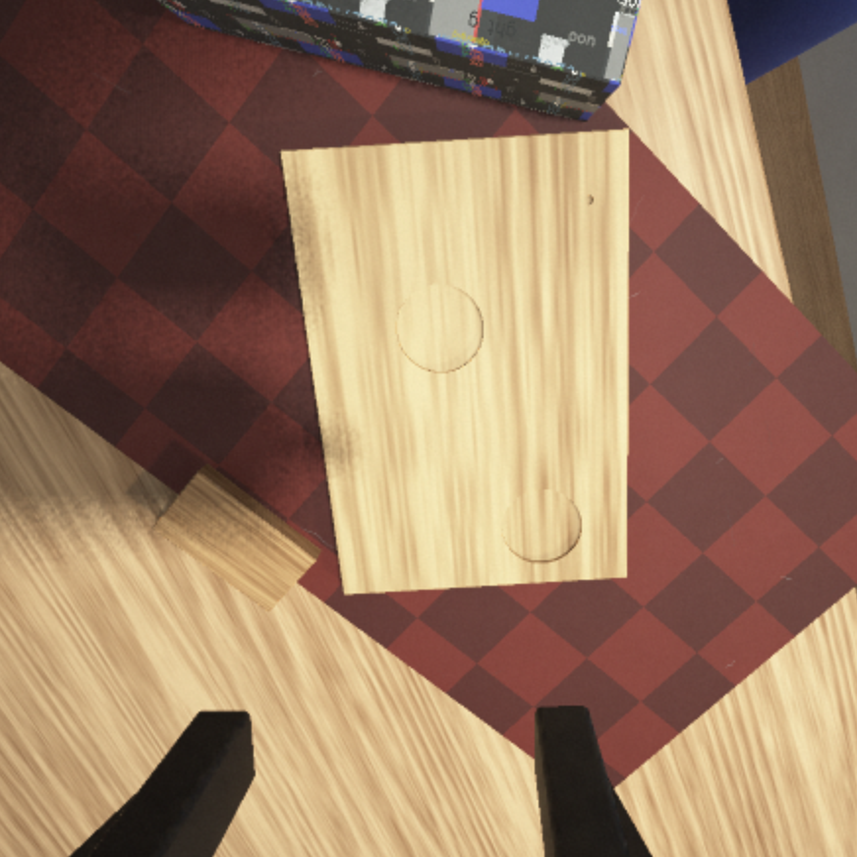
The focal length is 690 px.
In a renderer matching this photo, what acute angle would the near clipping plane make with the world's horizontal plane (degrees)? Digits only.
16
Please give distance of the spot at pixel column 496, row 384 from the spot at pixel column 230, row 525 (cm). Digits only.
15.4
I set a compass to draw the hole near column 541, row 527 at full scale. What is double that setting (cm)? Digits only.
4.2
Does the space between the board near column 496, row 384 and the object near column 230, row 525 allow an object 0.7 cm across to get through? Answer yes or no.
Yes.
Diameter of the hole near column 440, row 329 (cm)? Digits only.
4.2
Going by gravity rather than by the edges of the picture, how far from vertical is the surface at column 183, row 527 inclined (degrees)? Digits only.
90
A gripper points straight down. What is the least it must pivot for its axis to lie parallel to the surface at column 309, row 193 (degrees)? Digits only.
90
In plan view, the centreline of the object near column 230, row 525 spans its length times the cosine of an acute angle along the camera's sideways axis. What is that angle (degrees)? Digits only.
41
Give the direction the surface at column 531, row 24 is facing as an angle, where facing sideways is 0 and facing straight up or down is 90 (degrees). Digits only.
90
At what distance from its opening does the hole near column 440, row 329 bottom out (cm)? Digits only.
0.4
